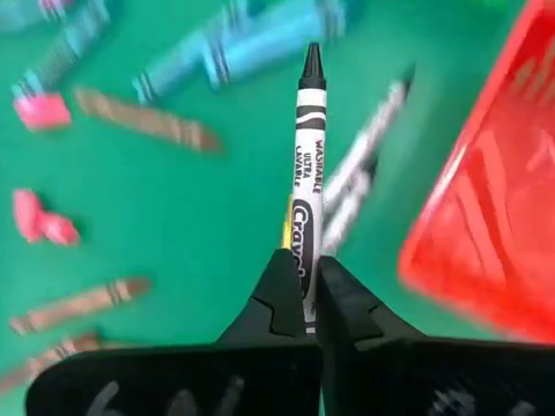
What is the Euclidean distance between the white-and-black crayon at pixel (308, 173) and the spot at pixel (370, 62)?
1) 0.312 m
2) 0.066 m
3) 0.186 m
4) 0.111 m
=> 4) 0.111 m
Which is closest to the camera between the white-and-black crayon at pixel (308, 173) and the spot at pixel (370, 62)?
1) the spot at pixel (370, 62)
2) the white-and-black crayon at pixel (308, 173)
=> 2) the white-and-black crayon at pixel (308, 173)
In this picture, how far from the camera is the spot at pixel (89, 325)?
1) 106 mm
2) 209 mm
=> 2) 209 mm
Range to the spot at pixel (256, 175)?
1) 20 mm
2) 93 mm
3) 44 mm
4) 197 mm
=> 4) 197 mm
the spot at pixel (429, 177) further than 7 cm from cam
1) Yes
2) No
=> 1) Yes
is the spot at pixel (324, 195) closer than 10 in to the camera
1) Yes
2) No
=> 1) Yes
